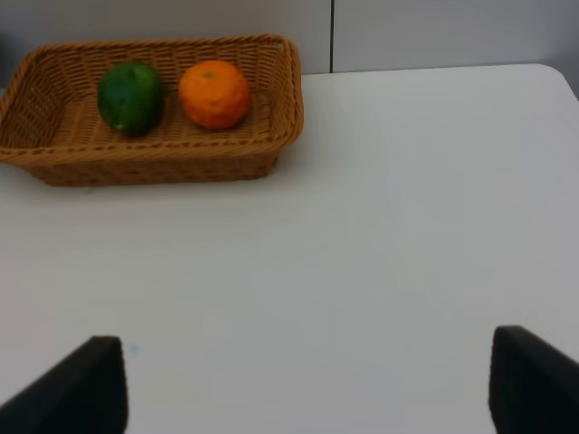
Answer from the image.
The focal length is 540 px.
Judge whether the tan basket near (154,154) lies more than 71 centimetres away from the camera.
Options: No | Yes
No
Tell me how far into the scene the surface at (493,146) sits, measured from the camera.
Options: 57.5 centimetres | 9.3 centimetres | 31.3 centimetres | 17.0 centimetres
57.5 centimetres
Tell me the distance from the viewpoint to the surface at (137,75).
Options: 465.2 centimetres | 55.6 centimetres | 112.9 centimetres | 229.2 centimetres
55.6 centimetres
